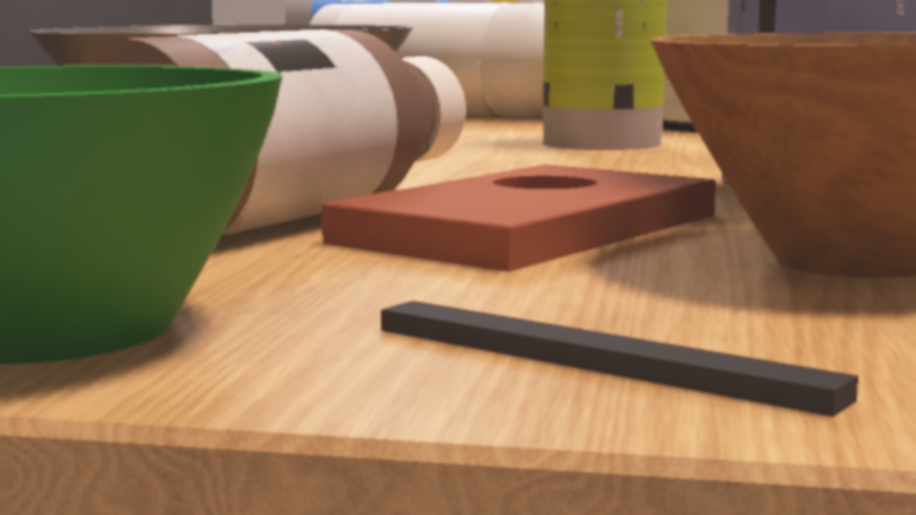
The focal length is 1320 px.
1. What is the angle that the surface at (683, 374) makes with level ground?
roughly 90°
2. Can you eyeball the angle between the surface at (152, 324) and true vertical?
roughly 33°
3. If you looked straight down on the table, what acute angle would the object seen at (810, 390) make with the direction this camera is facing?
roughly 54°
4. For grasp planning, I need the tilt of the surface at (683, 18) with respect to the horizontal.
roughly 90°
